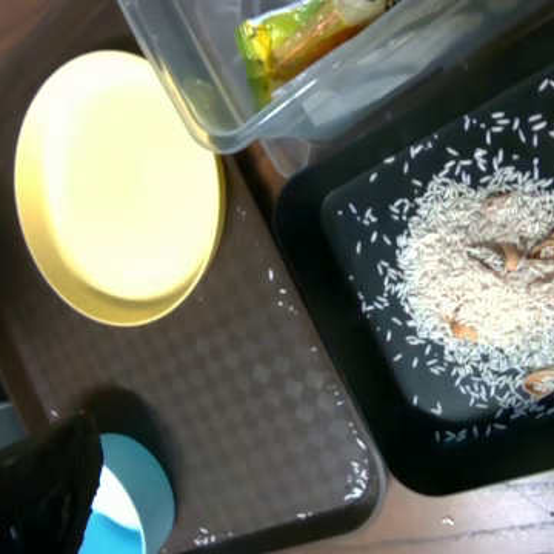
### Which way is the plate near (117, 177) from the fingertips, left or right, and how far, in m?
Best guess: 0.162 m left.

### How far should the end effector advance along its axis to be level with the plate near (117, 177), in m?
0.281 m.

